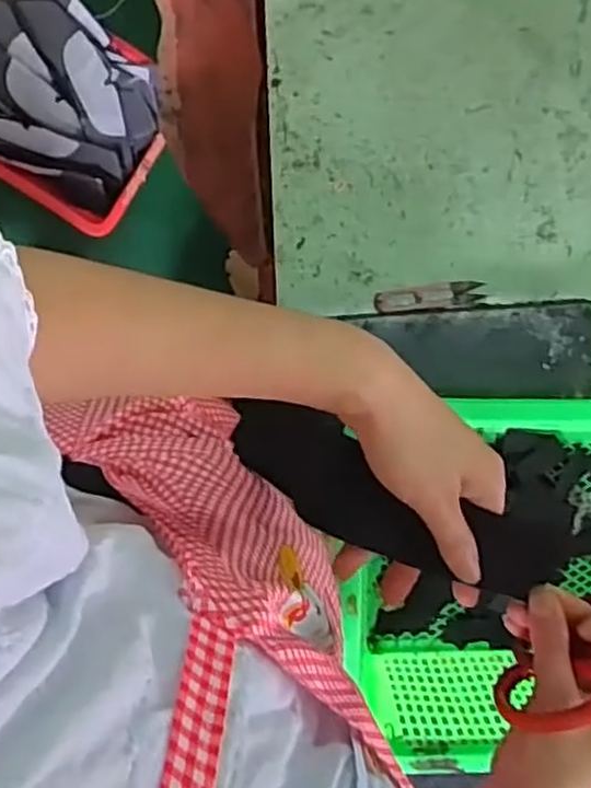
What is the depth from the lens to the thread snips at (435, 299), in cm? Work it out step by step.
Opposite edges: (373, 304), (483, 293)
True size across the line of sight ≈ 10.1 cm
Size in the image = √((483 - 373)² + (304 - 293)²) = 111 px
Focal length ≈ 770 px
Depth = focal length × true size / size in the image = 770 × 10.1 / 111 = 70.1 cm
